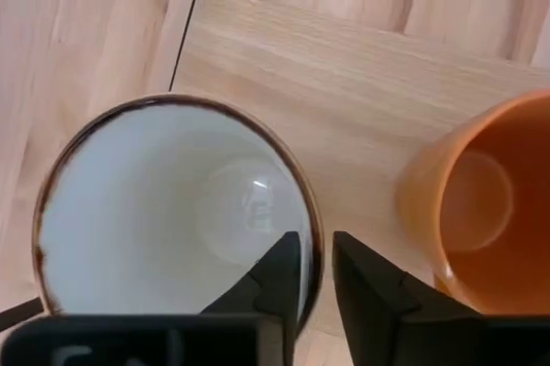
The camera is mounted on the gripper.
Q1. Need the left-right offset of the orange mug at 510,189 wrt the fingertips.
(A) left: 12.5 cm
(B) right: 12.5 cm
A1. B

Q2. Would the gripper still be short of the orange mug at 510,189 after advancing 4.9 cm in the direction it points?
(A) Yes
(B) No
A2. A

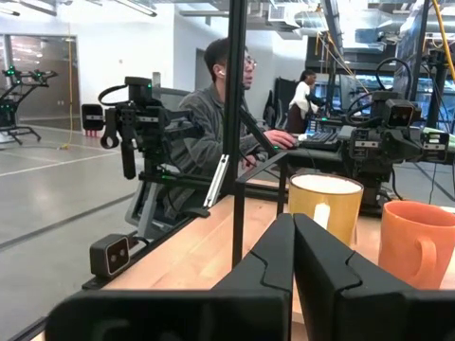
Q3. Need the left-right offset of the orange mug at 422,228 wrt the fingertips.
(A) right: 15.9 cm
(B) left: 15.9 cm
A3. A

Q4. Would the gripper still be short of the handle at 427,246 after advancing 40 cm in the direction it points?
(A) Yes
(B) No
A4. B

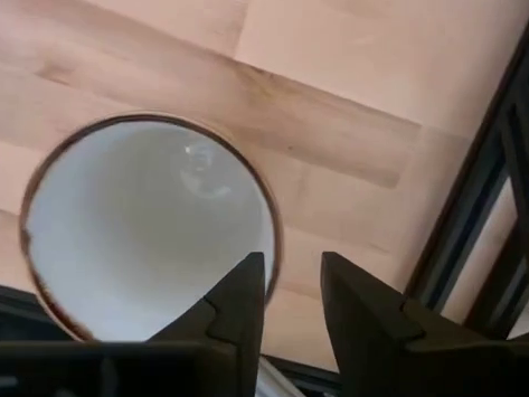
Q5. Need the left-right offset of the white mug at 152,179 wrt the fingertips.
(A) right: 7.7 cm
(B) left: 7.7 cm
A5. B

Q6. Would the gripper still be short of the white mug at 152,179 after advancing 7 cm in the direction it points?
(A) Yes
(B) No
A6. A

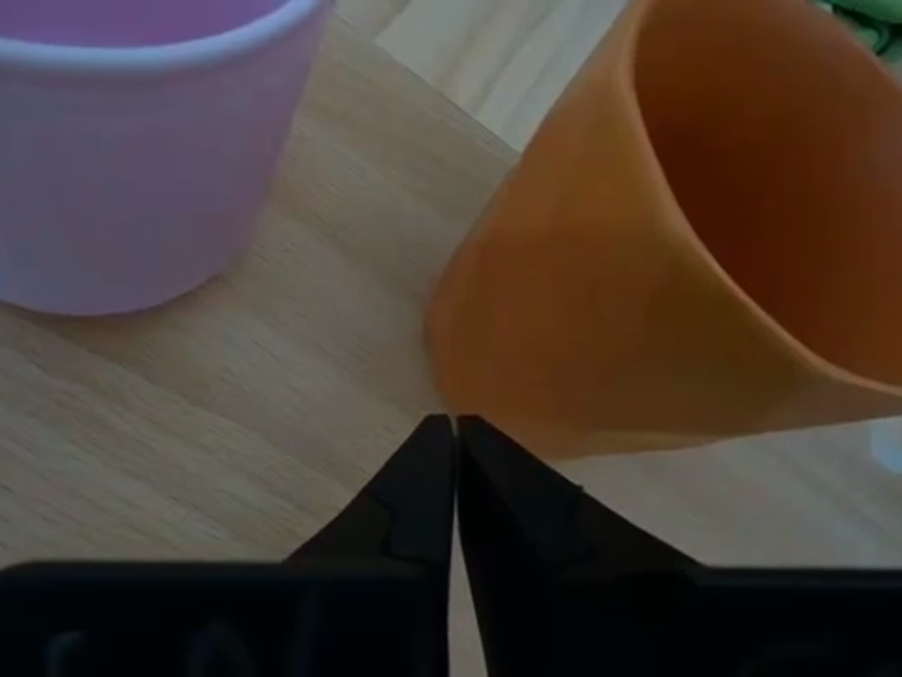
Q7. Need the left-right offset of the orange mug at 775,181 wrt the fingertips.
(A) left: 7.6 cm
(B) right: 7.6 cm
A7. B

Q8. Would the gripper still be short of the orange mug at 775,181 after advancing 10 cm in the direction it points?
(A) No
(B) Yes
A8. A

